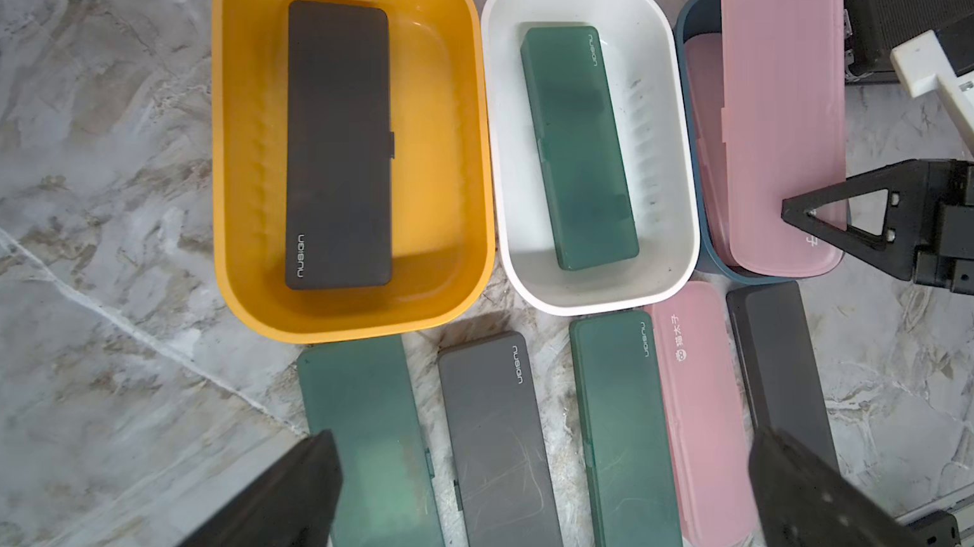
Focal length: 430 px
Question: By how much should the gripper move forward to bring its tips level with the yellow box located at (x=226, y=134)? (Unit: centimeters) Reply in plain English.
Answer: The approach-axis offset between the TCP and the yellow box located at (x=226, y=134) is 18.7 centimeters.

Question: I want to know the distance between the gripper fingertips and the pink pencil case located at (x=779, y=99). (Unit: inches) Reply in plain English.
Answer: Measured from the fingertips, the pink pencil case located at (x=779, y=99) is 11.6 inches away.

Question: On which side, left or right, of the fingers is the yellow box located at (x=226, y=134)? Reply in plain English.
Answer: Relative to the end effector, the yellow box located at (x=226, y=134) falls on the left.

